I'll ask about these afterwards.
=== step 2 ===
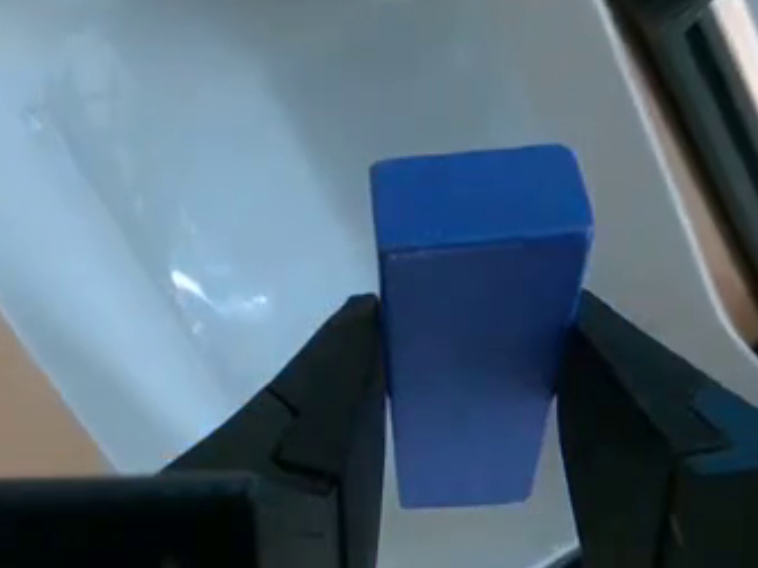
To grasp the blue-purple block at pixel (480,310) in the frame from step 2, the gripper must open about 2.3cm.
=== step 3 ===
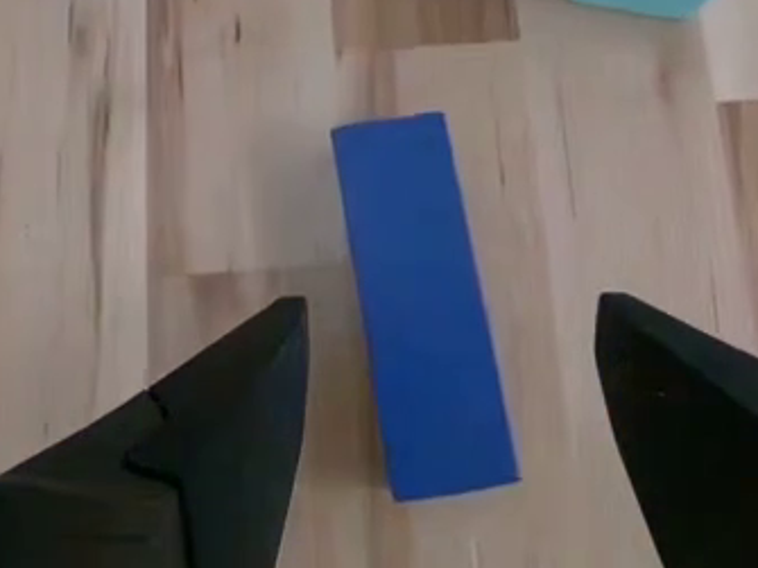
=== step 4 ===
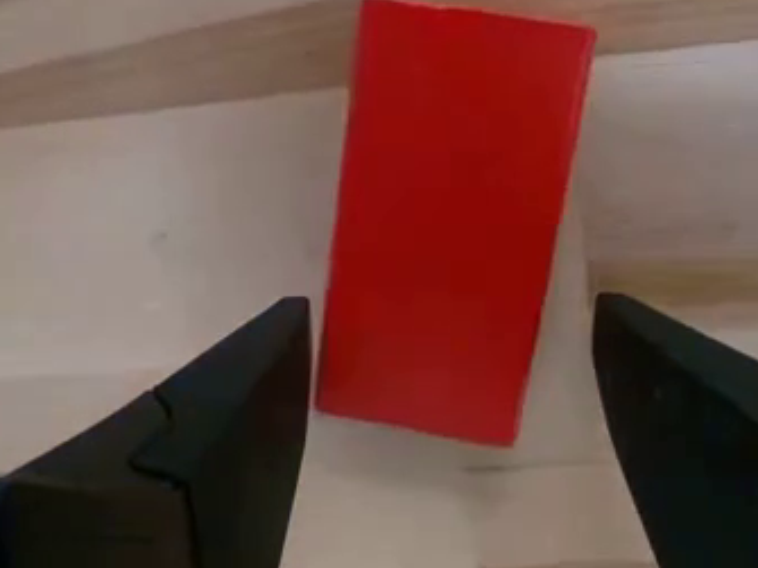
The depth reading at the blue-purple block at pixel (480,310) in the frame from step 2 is 8.8cm.
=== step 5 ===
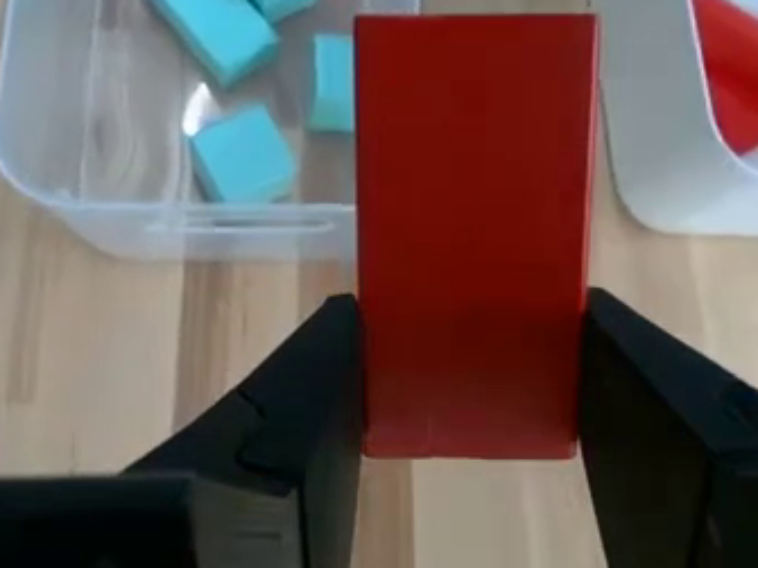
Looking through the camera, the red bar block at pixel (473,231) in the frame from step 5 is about 9.4cm away.
